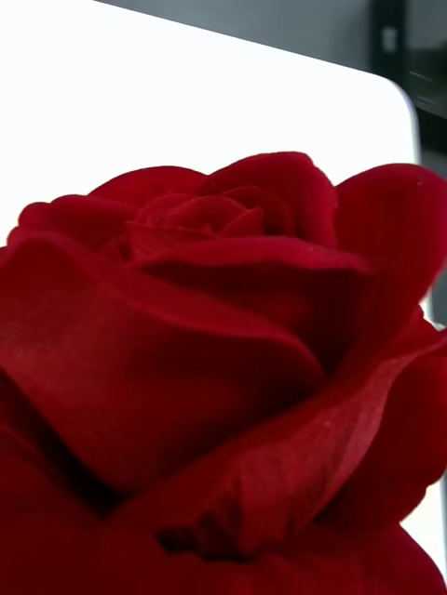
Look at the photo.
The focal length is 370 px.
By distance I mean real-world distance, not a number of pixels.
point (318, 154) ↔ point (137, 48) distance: 19.9 centimetres
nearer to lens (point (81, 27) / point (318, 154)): Point (81, 27)
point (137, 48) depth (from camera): 31.2 centimetres
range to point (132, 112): 30.7 centimetres
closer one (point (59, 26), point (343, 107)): Point (59, 26)
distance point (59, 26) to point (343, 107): 28.9 centimetres
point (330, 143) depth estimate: 39.2 centimetres
